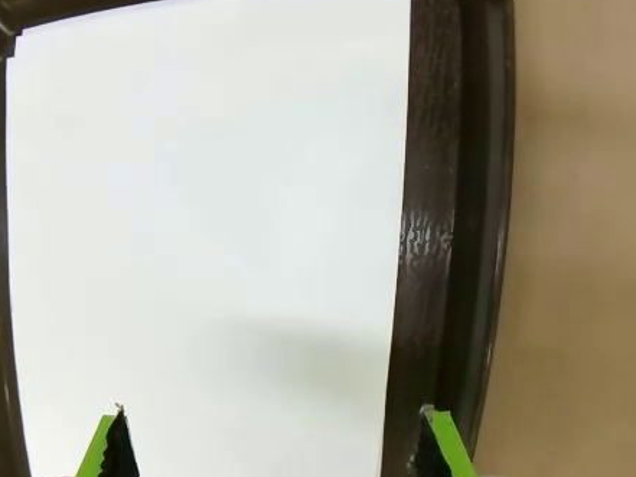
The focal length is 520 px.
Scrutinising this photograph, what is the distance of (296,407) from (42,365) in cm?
15.4

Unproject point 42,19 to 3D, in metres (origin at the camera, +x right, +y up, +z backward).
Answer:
(-0.145, 0.121, -0.237)

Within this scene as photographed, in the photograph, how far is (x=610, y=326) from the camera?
176 millimetres

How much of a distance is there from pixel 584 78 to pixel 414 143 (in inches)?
2.77

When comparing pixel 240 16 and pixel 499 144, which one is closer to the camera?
pixel 499 144

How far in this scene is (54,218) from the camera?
24.7 cm

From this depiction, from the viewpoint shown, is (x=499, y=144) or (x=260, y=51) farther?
(x=260, y=51)

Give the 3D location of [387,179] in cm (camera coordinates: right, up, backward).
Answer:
(2.6, 2.2, -19.5)

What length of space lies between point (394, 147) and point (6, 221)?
215mm

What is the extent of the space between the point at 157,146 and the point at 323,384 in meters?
0.127

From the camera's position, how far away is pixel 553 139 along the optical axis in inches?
6.96

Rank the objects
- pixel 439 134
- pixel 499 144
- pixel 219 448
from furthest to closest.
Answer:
1. pixel 219 448
2. pixel 439 134
3. pixel 499 144

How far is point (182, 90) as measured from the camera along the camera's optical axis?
8.56 inches

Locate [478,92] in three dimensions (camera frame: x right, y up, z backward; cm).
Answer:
(5.8, 5.2, -17.7)

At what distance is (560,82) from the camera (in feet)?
0.569

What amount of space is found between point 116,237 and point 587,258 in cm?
20.5

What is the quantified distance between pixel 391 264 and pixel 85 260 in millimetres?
151

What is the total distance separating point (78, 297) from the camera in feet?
0.812

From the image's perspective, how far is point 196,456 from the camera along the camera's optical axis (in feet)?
0.775

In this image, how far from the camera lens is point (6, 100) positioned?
25.1 centimetres

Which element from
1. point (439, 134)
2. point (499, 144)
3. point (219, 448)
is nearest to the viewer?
point (499, 144)

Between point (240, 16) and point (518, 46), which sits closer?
point (518, 46)

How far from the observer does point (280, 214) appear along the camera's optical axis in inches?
8.26
